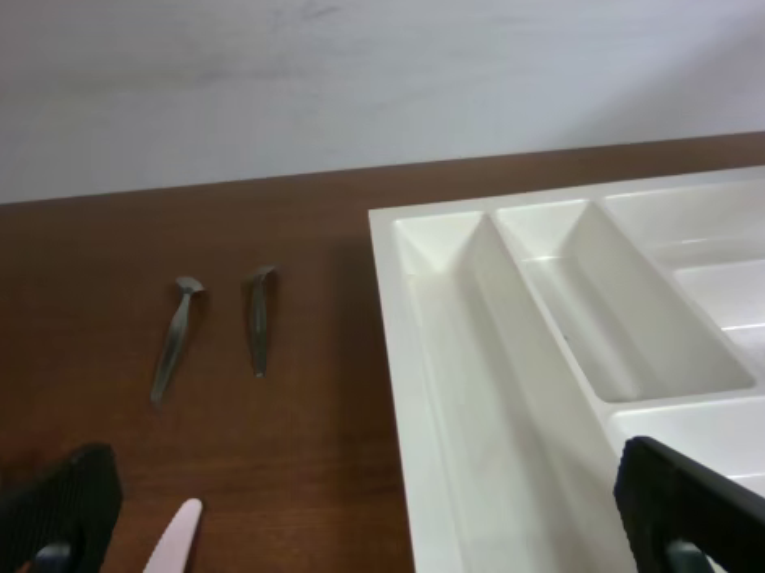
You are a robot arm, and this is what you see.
1. Is the white tray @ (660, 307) found on the right side of the jaws from the camera's view? True or false?
True
2. how far ahead of the gripper tips is the white tray along its axis
Measure in millimetres.
212 mm
3. How far away from the viewer does the shiny utensil handle @ (177, 330) sit, in millimetres?
396 mm
4. Give me the side offset to the shiny utensil handle @ (177, 330), measured from the fingertips. Measure in millimetres.
Left: 147 mm
